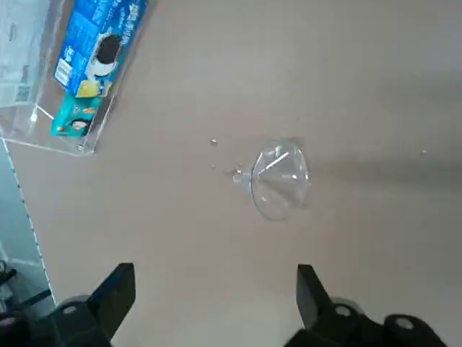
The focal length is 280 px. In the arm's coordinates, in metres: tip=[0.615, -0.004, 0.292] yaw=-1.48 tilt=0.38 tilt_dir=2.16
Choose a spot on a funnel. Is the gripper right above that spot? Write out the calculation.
Funnel: at (283, 180)
Going straight down, the gripper lands at: (294, 155)
Offset right in the image ≈ -0.016 m
Offset up in the image ≈ -0.041 m
Image right, in the arm's axes = (cos(yaw), sin(yaw)) = (cos(-1.48), sin(-1.48)) = (0.091, -0.996)
Image up, in the arm's axes = (-sin(yaw), cos(yaw)) = (0.996, 0.091)
Move = offset right × image right + offset up × image up = -0.016 × (0.091, -0.996) + (-0.041) × (0.996, 0.091) = (-0.042, 0.012) m
Target = tip + move = (0.615, -0.004) + (-0.042, 0.012) = (0.573, 0.008) m
Distance to move = √((-0.042)² + 0.012²) = 0.044 m
Lined up (within 0.02 m)? 0.044 ≥ 0.02, so no
